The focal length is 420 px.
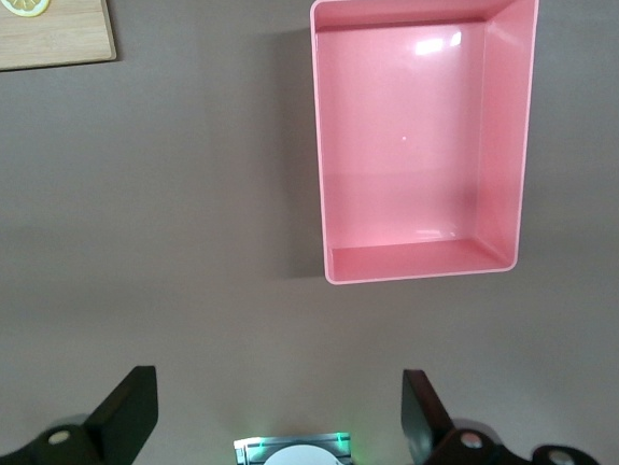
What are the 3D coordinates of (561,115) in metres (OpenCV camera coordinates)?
(0.348, -0.161, 0.566)

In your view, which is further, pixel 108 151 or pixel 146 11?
pixel 108 151

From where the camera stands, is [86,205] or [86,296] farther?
[86,296]

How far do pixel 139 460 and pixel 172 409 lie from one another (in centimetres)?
12.3

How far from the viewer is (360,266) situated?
55.2cm

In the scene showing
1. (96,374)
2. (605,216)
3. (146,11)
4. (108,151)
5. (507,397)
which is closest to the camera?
(146,11)

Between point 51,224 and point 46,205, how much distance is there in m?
0.028

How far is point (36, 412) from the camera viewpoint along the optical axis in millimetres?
674

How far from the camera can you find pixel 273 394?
0.683 metres

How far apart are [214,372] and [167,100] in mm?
417

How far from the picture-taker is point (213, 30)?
517 millimetres

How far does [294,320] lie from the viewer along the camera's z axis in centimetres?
64.3

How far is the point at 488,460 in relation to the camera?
9.8 centimetres

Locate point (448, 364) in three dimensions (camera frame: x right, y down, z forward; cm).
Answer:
(22.7, 21.5, 68.0)

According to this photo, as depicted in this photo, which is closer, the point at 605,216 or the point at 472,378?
the point at 605,216

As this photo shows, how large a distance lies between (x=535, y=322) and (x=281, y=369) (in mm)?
414

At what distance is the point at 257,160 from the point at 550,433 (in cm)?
69.2

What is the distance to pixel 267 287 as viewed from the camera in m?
0.625

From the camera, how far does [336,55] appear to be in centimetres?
53.1

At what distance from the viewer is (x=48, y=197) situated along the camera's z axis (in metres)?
0.570

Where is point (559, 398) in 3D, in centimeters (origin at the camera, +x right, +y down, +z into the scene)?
(42.8, 28.5, 71.1)

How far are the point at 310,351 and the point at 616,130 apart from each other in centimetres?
54.8

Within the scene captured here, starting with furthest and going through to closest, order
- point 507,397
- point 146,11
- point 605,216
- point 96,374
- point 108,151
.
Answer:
1. point 507,397
2. point 96,374
3. point 605,216
4. point 108,151
5. point 146,11
